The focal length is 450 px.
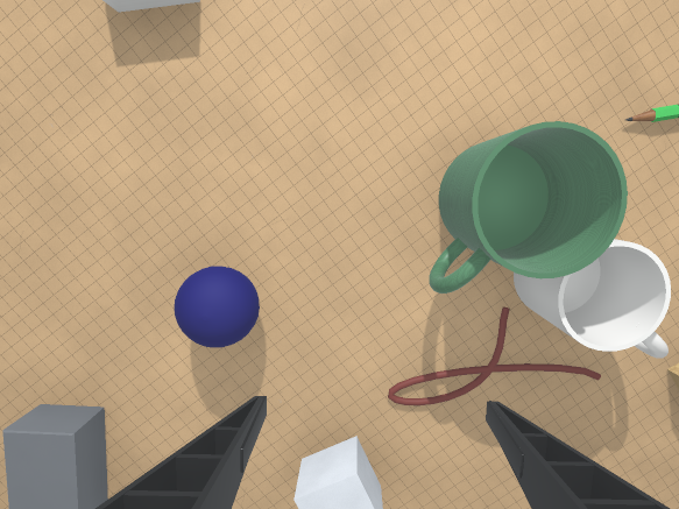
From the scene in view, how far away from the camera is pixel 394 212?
33.3 centimetres

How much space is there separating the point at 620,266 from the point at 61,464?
41.6cm

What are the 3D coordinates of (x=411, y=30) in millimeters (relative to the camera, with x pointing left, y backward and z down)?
(-51, -315, -155)

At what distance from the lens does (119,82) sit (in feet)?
1.071

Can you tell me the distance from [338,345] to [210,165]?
0.540 feet

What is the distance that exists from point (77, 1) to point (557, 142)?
0.330 meters

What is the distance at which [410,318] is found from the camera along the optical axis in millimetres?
345

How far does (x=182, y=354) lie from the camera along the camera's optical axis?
13.96 inches

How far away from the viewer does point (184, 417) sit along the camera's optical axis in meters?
0.362

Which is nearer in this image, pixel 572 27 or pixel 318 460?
pixel 572 27

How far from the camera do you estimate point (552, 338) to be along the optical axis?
34.3 cm

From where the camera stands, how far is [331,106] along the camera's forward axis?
324mm

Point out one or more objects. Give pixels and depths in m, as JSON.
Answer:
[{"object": "mug", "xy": [531, 204], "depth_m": 0.325}, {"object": "cube", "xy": [339, 495], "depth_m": 0.314}, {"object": "ball", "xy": [217, 306], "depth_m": 0.291}]

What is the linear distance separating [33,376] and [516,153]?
405mm

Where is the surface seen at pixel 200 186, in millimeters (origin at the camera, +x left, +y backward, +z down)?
(101, -335, -49)

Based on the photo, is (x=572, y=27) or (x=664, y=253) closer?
(x=572, y=27)

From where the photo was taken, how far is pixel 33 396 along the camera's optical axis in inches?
14.30
